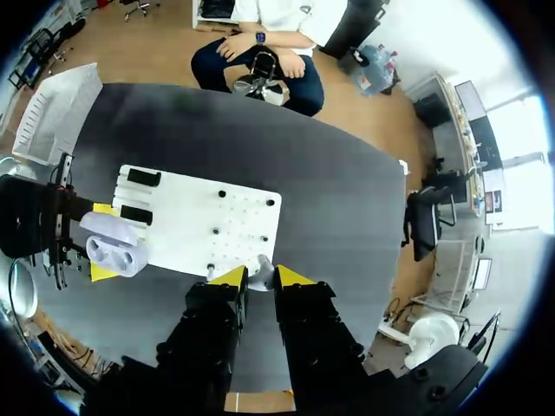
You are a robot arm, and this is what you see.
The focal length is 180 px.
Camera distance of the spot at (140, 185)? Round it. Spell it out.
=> Twenty-six centimetres
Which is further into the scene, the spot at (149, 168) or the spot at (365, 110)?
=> The spot at (365, 110)
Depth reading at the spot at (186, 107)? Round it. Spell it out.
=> Twenty-nine centimetres
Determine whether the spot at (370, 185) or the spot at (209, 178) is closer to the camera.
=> The spot at (209, 178)
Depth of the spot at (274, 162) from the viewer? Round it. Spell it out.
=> Thirty-three centimetres
